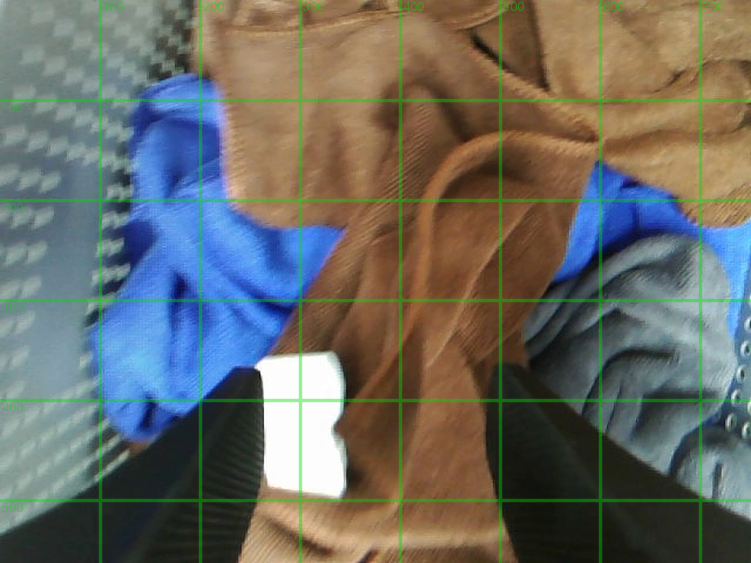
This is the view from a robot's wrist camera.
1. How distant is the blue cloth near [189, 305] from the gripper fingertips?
11.4 cm
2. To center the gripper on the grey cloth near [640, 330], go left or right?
right
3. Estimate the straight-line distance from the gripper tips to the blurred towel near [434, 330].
5.6 cm
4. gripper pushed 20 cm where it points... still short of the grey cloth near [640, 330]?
no
